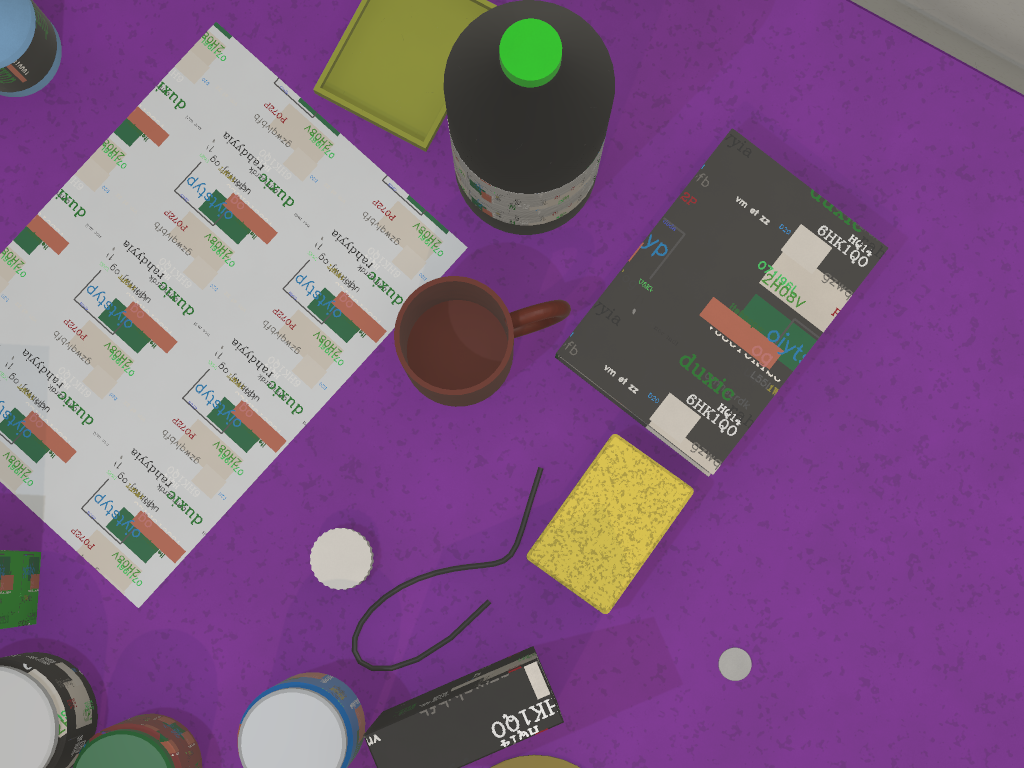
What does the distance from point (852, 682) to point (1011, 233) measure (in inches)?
11.49

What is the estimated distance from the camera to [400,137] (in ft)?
4.50

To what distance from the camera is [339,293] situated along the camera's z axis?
53.82 inches

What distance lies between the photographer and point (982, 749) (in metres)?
1.35

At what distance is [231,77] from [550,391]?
10.89 inches

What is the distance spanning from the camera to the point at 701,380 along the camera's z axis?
1.33 m

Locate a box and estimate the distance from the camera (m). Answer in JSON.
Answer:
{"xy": [467, 717], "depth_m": 1.167}

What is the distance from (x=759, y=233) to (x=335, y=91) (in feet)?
0.90

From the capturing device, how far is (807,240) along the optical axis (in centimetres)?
133.9

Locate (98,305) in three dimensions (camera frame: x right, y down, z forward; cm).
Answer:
(-25.3, -4.8, 136.6)

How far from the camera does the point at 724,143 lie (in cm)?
134.3

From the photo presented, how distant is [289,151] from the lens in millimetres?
1374

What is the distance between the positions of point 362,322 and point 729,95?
0.27m

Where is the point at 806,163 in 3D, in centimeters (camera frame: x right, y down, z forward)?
(18.1, -13.6, 137.4)

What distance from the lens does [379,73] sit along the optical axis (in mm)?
1375
